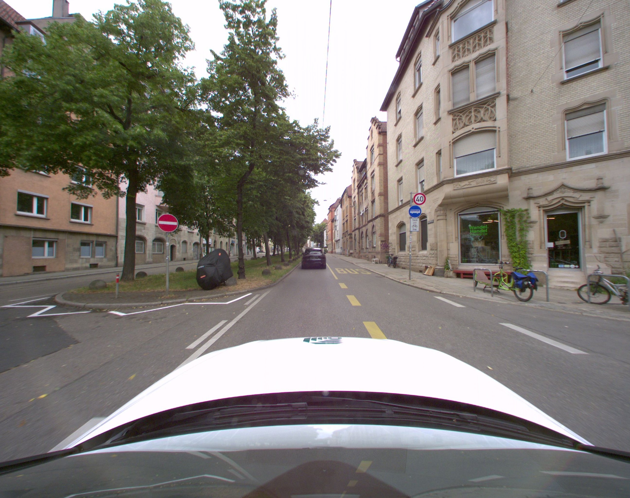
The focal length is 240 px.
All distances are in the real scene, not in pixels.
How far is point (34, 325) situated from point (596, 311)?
13.0 metres

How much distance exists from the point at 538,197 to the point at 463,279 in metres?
4.62

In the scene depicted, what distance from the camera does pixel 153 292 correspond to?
834cm

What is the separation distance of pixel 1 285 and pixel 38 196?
23.2 feet

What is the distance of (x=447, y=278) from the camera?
450 inches

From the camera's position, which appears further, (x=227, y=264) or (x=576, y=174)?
(x=576, y=174)

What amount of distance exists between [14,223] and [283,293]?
61.5 ft

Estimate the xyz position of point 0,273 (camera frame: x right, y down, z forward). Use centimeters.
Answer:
(-1868, 150, 1382)

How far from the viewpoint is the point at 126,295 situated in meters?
8.21

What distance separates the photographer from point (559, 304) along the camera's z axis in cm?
649

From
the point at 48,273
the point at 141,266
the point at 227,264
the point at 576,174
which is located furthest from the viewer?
the point at 141,266

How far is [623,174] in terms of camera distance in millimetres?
8810

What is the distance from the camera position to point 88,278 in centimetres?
1476

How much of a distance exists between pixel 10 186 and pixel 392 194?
25.7 metres

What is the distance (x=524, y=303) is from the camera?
263 inches

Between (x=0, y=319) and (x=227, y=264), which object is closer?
(x=0, y=319)

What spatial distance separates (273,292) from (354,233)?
31894 millimetres

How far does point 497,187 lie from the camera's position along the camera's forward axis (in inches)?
418

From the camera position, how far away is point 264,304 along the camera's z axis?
661cm

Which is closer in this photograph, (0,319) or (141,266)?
(0,319)

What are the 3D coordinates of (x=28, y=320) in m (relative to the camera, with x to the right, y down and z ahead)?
(-6.90, 1.70, 5.60)

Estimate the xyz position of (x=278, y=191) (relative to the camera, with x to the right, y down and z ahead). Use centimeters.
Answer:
(-167, -229, 964)

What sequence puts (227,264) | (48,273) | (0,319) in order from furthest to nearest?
(48,273) → (227,264) → (0,319)
